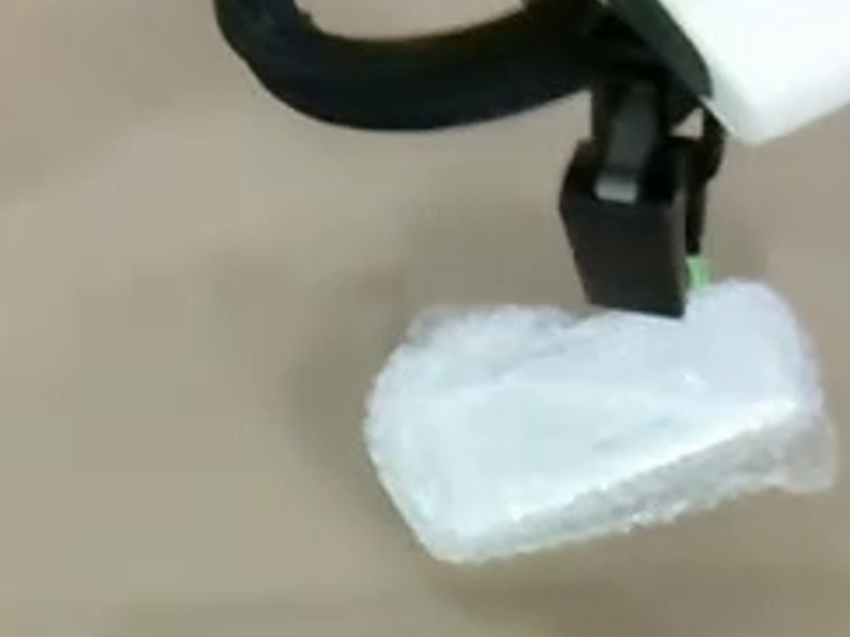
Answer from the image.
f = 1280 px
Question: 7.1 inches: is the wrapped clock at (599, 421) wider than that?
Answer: nope

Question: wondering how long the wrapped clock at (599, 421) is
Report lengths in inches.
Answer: 6.2

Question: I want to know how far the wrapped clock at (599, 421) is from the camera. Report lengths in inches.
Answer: 16.1

